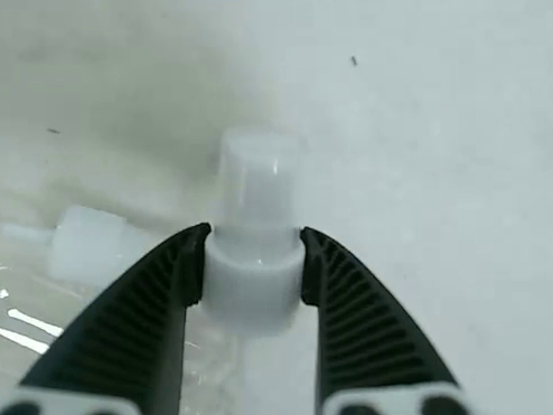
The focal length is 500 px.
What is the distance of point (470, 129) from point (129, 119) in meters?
0.092

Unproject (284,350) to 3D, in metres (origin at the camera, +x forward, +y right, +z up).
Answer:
(0.180, 0.003, -0.051)

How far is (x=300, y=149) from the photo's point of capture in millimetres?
138

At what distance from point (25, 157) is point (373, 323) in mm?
109

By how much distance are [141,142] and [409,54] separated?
0.247 ft

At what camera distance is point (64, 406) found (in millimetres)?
75

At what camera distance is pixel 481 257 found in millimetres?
153

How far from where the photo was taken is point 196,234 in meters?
0.133

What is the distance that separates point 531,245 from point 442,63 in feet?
0.205

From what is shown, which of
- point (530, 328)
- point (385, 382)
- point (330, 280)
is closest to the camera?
point (385, 382)

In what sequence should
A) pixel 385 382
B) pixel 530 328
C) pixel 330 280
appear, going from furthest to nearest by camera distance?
pixel 530 328
pixel 330 280
pixel 385 382

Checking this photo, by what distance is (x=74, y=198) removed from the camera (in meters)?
0.152

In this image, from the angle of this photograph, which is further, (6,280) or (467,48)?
(6,280)

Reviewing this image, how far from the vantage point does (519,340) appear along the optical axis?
16.8 cm

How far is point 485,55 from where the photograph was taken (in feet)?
0.405

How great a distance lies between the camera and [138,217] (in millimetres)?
154

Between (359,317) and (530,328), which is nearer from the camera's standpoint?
(359,317)

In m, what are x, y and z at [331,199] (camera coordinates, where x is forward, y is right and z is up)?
(0.146, 0.016, 0.002)

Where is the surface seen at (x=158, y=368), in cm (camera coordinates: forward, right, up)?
(9.0, -2.1, -2.9)

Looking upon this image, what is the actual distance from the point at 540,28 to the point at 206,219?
0.101 m

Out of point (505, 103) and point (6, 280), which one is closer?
point (505, 103)

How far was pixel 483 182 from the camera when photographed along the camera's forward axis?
0.461 feet

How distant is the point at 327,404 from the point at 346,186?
77mm
